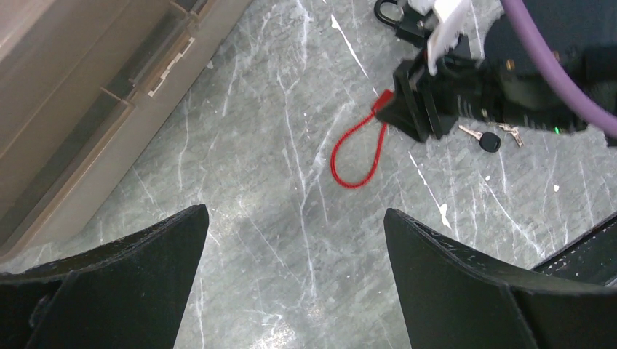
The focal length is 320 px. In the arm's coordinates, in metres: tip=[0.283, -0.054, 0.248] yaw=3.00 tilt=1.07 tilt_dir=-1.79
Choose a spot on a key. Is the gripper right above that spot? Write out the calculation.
Key: at (489, 139)
Going straight down, the gripper lands at: (277, 224)
Gap right in the picture ≈ 0.287 m
Gap up in the picture ≈ 0.118 m
Picture right, in the arm's axes = (cos(yaw), sin(yaw)) = (cos(3.00), sin(3.00)) = (-0.990, 0.141)
Picture up, in the arm's axes = (-sin(yaw), cos(yaw)) = (-0.141, -0.990)
Move = gap right × picture right + gap up × picture up = 0.287 × (-0.990, 0.141) + 0.118 × (-0.141, -0.990) = (-0.301, -0.076) m
Target = tip + move = (0.283, -0.054) + (-0.301, -0.076) = (-0.018, -0.130) m
Distance to move = √((-0.301)² + (-0.076)²) = 0.310 m
Lined up (within 0.02 m)? 0.310 ≥ 0.02, so no
